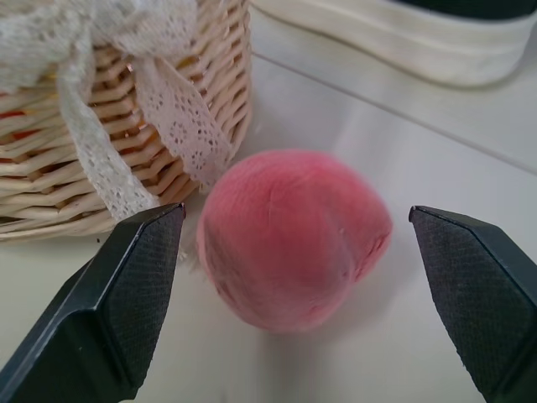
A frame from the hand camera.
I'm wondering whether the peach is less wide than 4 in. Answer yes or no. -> Yes
